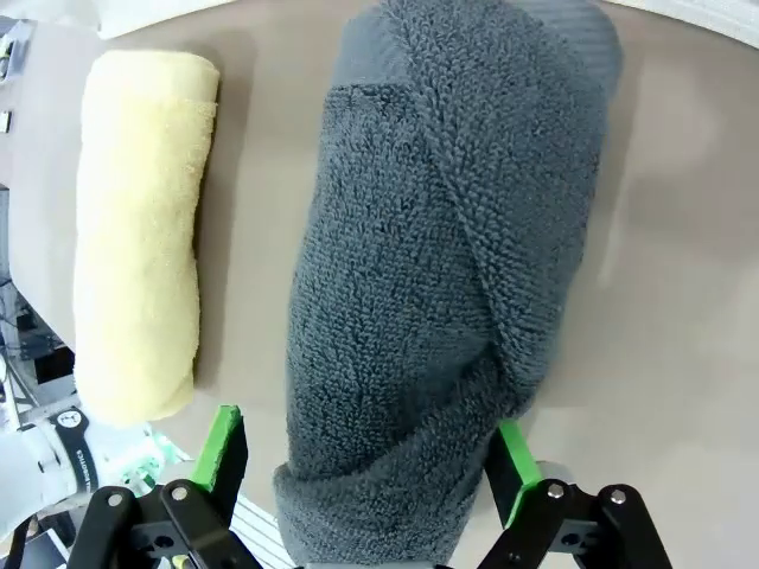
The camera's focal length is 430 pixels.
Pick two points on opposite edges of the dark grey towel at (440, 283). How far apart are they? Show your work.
Physical size ≈ 7.8 cm
Edge pixels: (300, 255), (563, 308)
Size in pixels = √((563 − 300)² + (308 − 255)²) = 268 px
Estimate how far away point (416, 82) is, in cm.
9.2
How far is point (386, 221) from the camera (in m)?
0.11
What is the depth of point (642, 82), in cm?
12.7
